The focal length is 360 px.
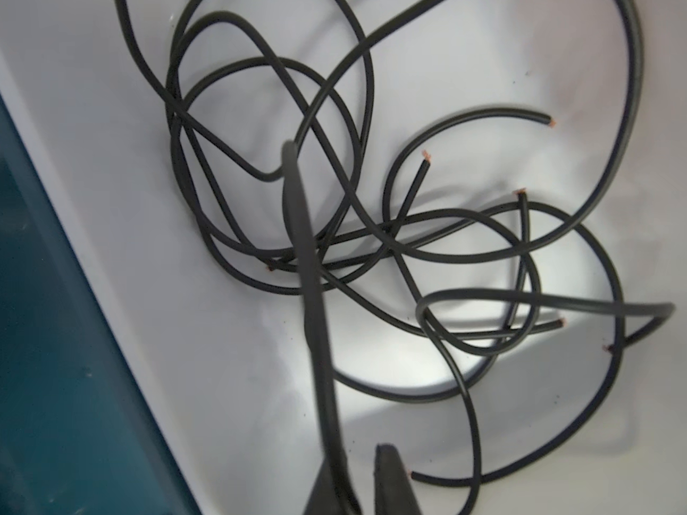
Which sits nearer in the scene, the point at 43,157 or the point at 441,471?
the point at 43,157

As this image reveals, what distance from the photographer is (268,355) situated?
0.510 ft

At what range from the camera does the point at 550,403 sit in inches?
5.59

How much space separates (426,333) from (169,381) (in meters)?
0.094

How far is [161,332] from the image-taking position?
0.112 m

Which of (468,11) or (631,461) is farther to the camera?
(468,11)

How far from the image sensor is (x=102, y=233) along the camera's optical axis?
4.29 inches

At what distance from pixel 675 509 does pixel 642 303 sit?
59 mm

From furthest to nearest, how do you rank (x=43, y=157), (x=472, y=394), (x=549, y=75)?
(x=472, y=394), (x=549, y=75), (x=43, y=157)

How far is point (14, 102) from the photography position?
0.104 meters

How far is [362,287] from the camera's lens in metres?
0.154

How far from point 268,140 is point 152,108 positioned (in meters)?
0.046

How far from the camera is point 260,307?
6.24 inches

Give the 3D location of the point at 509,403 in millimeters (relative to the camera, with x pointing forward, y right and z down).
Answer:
(146, 69, 57)

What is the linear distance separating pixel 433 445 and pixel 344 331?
0.060 m

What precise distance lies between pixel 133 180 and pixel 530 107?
147 mm

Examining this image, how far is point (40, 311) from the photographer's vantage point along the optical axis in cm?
18.2

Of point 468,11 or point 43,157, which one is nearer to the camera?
point 43,157

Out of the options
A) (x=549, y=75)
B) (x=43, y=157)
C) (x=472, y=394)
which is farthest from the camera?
(x=472, y=394)

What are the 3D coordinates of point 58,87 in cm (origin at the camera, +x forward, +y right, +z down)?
(11.5, -8.8, -4.9)

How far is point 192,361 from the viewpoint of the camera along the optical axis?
4.63 inches

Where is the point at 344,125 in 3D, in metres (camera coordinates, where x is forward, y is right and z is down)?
(0.149, 0.001, -0.051)

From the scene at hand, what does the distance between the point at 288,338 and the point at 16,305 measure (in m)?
0.141
